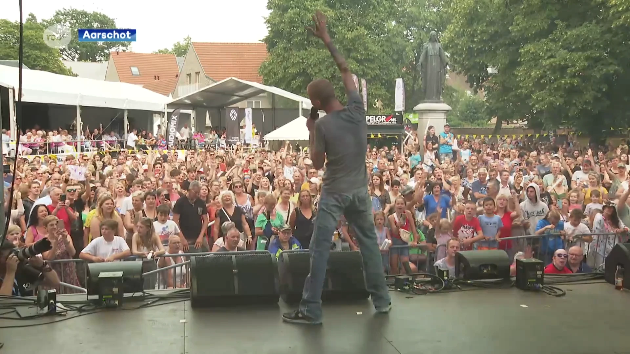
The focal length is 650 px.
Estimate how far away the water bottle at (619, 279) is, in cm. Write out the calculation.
Opposite edges: (619, 265), (618, 290)
Actual span ≈ 16.3 cm
Apparent span = √((619 − 618)² + (290 − 265)²) = 25 px
Depth = focal length × actual span / apparent span = 650 × 16.3 / 25 = 423.8 cm
